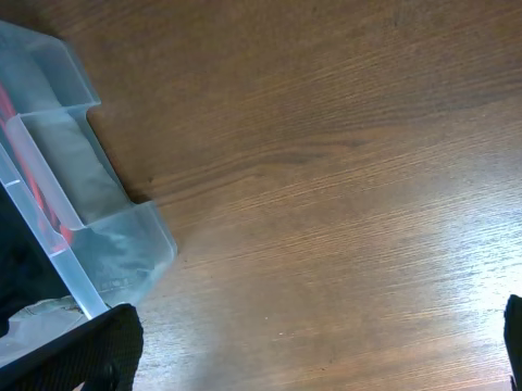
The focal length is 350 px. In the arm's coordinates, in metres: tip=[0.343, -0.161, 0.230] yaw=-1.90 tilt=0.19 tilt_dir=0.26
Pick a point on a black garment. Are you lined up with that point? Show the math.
Black garment: pixel (12, 280)
Going straight down, the gripper lands at: (337, 163)
Gap right in the image ≈ -0.285 m
Gap up in the image ≈ -0.100 m
Image right, in the arm's axes = (cos(yaw), sin(yaw)) = (cos(-1.90), sin(-1.90)) = (-0.323, -0.946)
Image up, in the arm's axes = (-sin(yaw), cos(yaw)) = (0.946, -0.323)
Move = gap right · image right + gap up · image up = -0.285 · (-0.323, -0.946) + (-0.100) · (0.946, -0.323) = (-0.003, 0.302) m
Goal = tip + move = (0.343, -0.161) + (-0.003, 0.302) = (0.340, 0.141) m
Length of the move = √((-0.003)² + 0.302²) = 0.302 m
Lined up (within 0.02 m)? 0.302 ≥ 0.02, so no
